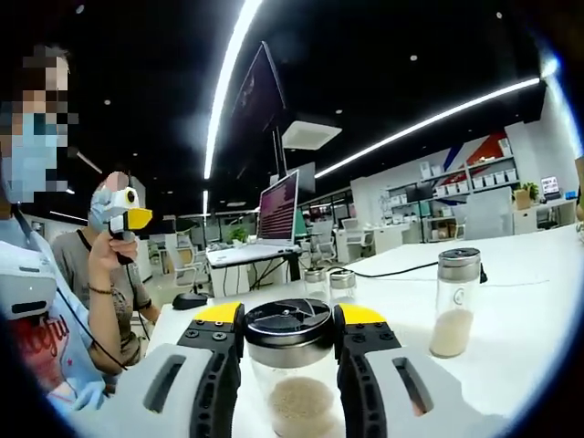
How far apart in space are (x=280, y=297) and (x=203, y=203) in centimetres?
510.8

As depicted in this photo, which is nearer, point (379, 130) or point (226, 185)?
point (379, 130)

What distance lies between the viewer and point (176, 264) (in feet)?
7.04

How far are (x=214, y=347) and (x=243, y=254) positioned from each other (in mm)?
534

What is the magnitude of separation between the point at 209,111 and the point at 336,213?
14.223 ft

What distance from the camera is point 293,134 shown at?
119.69 inches

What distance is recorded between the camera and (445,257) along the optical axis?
14.5cm

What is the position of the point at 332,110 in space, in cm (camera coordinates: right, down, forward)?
(66.6, -169.9, 264.8)

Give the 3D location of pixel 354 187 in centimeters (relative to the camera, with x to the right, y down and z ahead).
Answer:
(190.0, -91.4, 543.6)

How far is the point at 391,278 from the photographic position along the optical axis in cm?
46.4

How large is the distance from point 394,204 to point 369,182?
3.297 ft

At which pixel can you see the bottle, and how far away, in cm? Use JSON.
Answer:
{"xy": [291, 364], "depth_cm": 7.6}

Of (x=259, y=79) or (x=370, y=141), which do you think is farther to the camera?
(x=370, y=141)

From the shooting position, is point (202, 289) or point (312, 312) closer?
point (312, 312)

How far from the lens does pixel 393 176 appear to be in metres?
4.83

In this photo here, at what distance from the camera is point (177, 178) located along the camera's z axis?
13.804 feet

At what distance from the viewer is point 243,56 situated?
57.04 inches

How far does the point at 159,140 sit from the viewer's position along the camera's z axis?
8.410 ft
